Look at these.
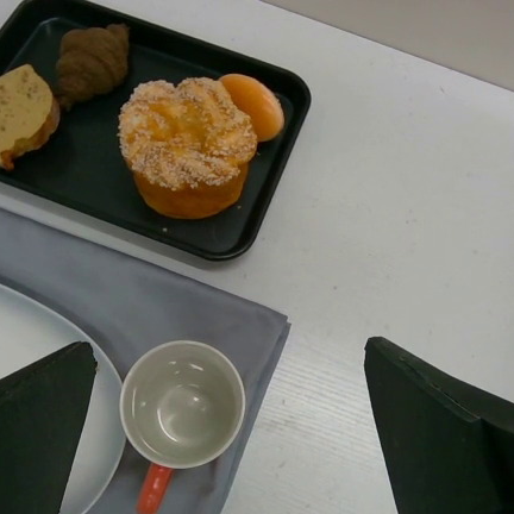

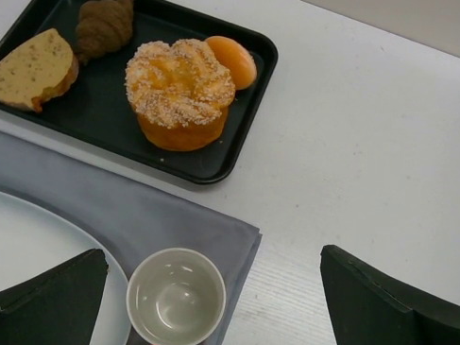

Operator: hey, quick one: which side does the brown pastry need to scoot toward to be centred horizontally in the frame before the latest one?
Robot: right
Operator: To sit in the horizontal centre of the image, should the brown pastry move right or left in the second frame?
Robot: right
